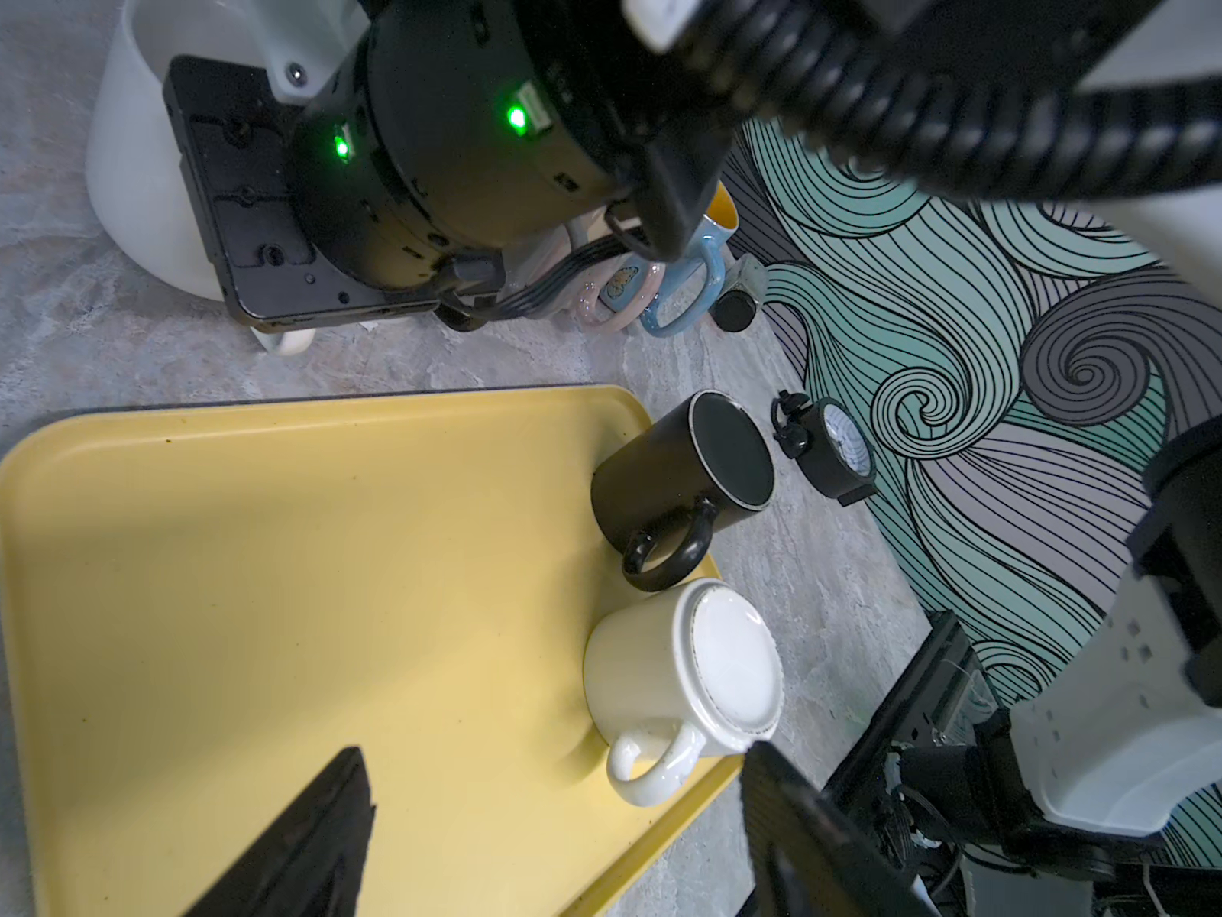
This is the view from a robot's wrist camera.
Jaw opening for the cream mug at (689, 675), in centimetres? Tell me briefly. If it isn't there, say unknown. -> The cream mug at (689, 675) is roughly 10.8 centimeters across.
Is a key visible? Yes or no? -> No.
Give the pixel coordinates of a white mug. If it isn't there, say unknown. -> (141, 174)
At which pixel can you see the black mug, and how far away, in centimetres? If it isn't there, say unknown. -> (689, 476), 30.3 centimeters
